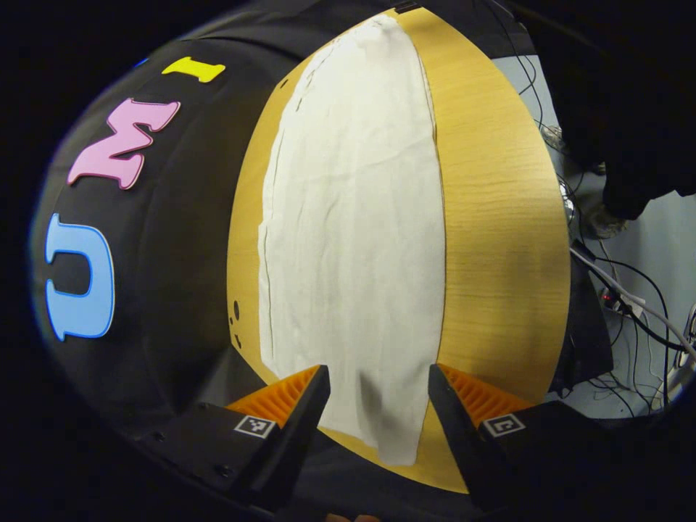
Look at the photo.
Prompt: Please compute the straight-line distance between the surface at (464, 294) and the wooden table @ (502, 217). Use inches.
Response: 2.1

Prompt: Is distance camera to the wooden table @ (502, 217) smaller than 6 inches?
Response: Yes.

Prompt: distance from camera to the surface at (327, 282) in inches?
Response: 8.3

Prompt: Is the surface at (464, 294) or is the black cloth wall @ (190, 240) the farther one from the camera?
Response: black cloth wall @ (190, 240)

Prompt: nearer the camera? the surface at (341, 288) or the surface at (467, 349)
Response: surface at (467, 349)

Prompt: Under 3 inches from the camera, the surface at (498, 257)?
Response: No.

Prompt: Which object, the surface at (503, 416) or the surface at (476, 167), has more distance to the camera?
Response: surface at (476, 167)

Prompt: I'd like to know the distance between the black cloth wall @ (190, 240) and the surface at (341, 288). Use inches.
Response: 21.8

